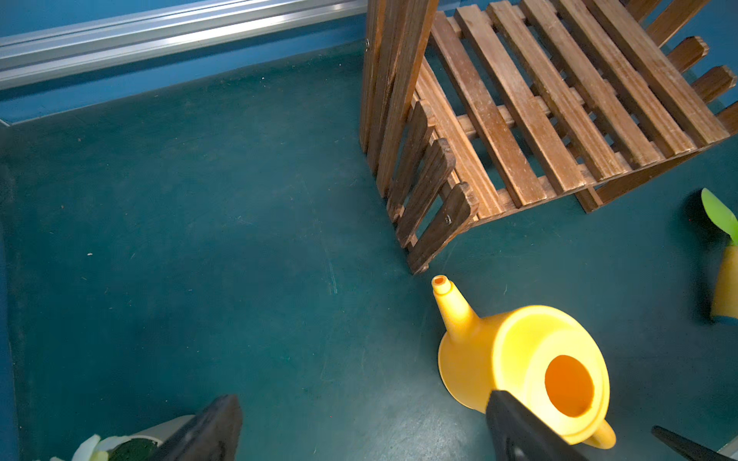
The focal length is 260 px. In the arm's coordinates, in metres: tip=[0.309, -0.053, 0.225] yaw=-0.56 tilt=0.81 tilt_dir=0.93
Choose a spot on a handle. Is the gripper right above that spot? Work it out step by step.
Handle: at (603, 437)
Spot straight below the gripper: (349, 355)
Offset right in the image ~ 0.220 m
Offset up in the image ~ -0.061 m
Image right, in the arm's axes = (cos(yaw), sin(yaw)) = (cos(-0.56), sin(-0.56)) = (0.847, -0.531)
Image up, in the arm's axes = (-sin(yaw), cos(yaw)) = (0.531, 0.847)
Move = offset right * image right + offset up * image up = 0.220 * (0.847, -0.531) + (-0.061) * (0.531, 0.847) = (0.154, -0.168) m
Target = tip + move = (0.309, -0.053) + (0.154, -0.168) = (0.463, -0.221) m
Distance to move = sqrt(0.154**2 + (-0.168)**2) = 0.228 m
Lined up (within 0.02 m)? 0.228 >= 0.02, so no
